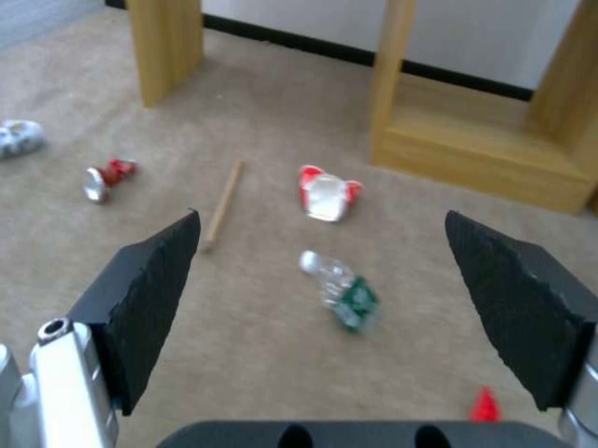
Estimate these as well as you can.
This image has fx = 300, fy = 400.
Guess how far the point at (212, 56) is from the lens. (Unit: inches) Leave out the unit.
46.3
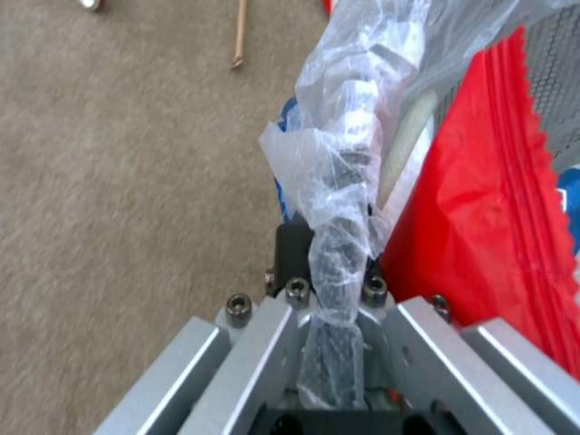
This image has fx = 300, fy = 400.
Guess how far the point at (259, 116) is from the lens. (Unit: inches) Leave out the unit.
19.6
